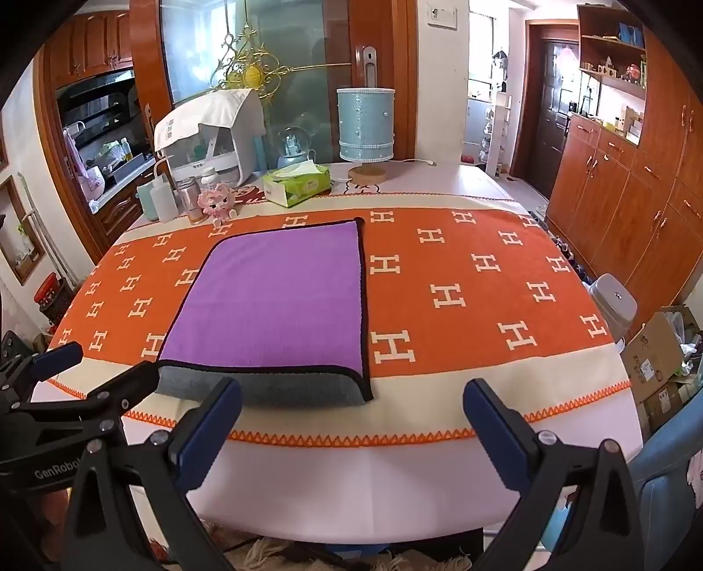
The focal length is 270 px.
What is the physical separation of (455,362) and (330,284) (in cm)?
20.3

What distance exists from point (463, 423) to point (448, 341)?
10.6 cm

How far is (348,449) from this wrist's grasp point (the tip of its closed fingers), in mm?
153

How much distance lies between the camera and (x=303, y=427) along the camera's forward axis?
0.830ft

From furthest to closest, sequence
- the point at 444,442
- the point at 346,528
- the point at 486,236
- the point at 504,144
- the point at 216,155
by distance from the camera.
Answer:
the point at 504,144, the point at 216,155, the point at 486,236, the point at 444,442, the point at 346,528

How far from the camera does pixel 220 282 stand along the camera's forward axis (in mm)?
401

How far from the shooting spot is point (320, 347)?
316 millimetres

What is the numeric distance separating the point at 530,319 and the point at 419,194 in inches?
15.39

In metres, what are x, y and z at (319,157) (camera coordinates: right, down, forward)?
(-0.113, -0.488, 0.814)

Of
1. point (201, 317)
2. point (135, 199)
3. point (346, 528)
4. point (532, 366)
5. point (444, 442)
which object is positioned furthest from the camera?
point (135, 199)

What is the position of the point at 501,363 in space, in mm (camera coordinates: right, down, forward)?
(183, 75, 289)

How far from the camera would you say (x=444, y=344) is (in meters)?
0.31

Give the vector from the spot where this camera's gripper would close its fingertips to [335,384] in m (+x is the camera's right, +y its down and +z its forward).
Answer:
(-0.018, 0.047, 0.134)

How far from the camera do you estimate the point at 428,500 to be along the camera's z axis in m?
0.20

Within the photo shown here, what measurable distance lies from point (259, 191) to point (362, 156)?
0.29 meters

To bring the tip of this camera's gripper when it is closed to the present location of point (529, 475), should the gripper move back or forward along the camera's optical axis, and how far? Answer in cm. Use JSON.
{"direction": "back", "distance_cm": 7.4}

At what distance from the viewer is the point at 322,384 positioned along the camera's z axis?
0.26 meters

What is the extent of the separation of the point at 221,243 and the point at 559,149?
3.13 metres

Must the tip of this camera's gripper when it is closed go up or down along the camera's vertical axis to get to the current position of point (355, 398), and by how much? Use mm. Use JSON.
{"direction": "down", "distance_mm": 60}

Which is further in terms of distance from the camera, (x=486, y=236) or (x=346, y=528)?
(x=486, y=236)

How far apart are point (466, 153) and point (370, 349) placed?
10.805 ft

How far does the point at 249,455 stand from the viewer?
0.757 feet

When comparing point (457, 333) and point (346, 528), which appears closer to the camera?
point (346, 528)

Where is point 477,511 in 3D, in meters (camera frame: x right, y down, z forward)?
(0.120, 0.202, 0.179)

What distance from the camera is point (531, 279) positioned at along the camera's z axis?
0.38m

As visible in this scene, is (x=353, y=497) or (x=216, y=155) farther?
(x=216, y=155)

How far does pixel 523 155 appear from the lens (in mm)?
2412
